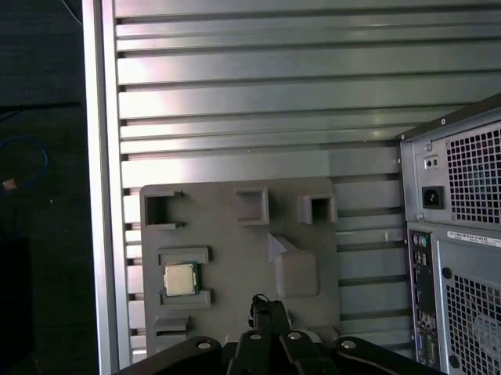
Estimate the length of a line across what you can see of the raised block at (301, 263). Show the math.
True span ~ 3.0 cm
Edges: (274, 267), (317, 262)
Apparent span = sqrt((317 - 274)**2 + (267 - 262)**2) = 43 px
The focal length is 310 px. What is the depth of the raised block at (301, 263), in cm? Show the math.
Distance from the camera = focal length * true span / apparent span = 310 * 3.0 / 43 = 21.6 cm
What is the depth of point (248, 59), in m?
0.36
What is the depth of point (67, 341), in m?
1.17
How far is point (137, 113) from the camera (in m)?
0.35
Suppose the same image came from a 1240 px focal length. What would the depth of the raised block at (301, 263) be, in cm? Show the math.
Distance from the camera = focal length * true span / apparent span = 1240 * 3.0 / 43 = 86.5 cm
